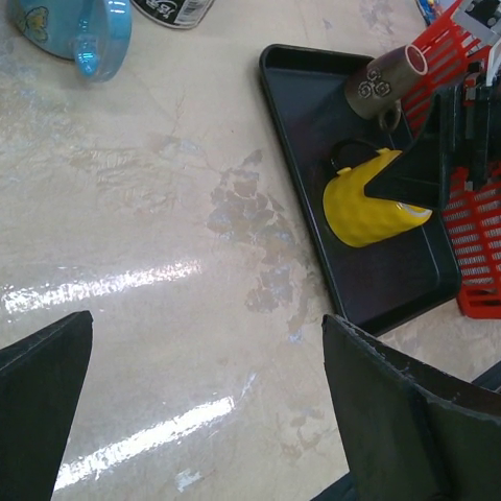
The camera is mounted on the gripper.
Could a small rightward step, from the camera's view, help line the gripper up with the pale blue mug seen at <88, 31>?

no

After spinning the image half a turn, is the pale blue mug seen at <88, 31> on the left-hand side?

no

